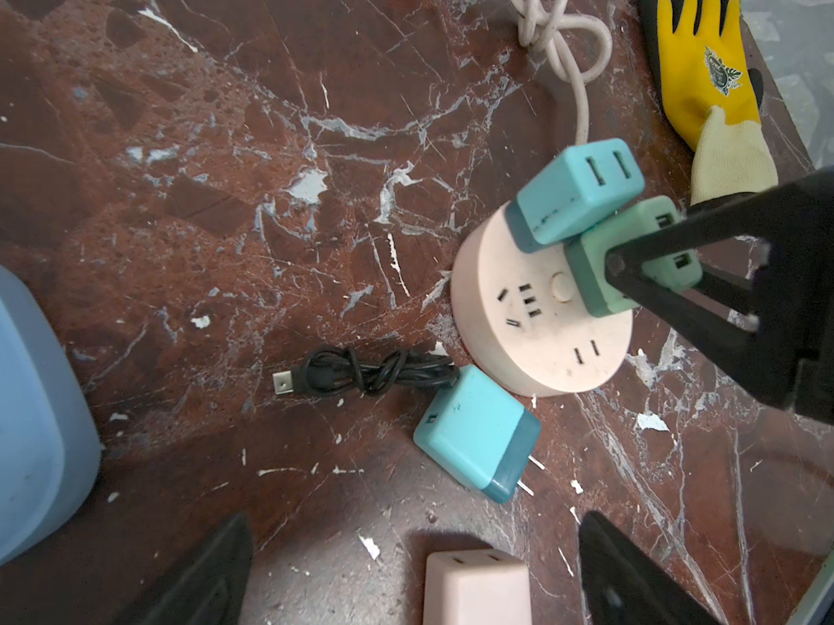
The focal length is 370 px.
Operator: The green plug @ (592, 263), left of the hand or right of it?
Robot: Right.
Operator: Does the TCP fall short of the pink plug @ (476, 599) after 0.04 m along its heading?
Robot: No.
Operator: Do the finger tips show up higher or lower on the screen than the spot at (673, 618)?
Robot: Higher.
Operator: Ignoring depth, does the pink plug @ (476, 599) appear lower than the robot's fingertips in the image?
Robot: Yes.
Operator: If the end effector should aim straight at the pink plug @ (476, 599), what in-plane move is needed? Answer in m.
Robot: Right 0.024 m, down 0.066 m.
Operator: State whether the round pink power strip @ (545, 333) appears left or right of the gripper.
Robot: Right.
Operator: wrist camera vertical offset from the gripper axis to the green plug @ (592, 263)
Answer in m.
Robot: Up 0.033 m.
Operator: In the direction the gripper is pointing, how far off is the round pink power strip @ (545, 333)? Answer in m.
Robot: 0.098 m.
